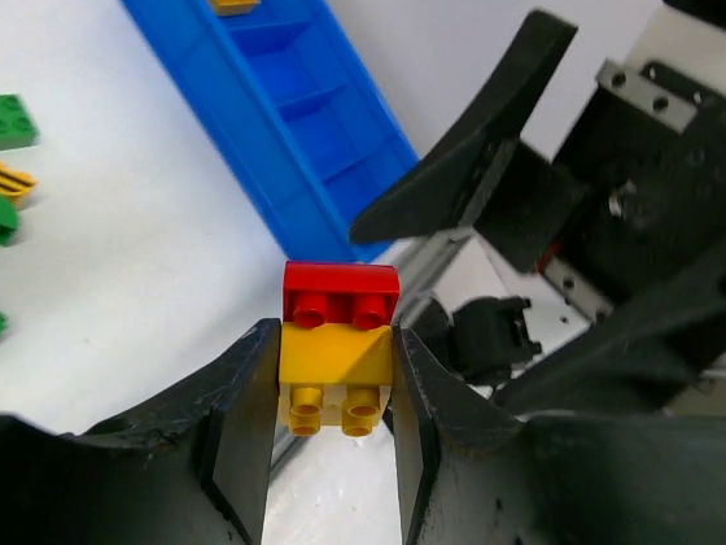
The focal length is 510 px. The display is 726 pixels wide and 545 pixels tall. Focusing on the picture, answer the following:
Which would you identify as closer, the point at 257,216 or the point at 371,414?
the point at 371,414

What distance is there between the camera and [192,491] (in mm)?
65

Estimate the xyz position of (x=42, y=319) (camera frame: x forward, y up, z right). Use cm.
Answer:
(33.3, -3.2, -21.4)

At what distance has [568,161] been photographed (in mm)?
220

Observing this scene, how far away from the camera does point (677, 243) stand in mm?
184

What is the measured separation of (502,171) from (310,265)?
0.130 m

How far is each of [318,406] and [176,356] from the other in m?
0.291

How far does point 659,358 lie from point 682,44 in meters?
0.115

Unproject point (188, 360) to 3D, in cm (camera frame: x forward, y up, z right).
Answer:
(40.0, -7.0, -13.8)

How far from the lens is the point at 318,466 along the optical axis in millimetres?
451

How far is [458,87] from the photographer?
74.2 cm

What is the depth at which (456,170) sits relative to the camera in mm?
214

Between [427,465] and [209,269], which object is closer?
[427,465]

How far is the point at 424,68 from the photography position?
0.755 m

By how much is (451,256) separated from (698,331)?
59.9 cm

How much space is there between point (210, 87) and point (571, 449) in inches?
19.49

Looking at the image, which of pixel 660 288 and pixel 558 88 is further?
pixel 558 88

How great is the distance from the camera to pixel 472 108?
8.31 inches

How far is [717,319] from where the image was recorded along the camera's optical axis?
0.536 ft

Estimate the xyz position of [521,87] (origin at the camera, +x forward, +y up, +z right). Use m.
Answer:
(0.201, 0.073, 0.062)

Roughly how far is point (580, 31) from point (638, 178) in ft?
1.780

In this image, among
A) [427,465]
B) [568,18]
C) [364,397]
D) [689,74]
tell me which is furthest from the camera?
[568,18]

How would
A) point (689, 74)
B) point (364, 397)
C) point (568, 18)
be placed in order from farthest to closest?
point (568, 18) > point (689, 74) > point (364, 397)
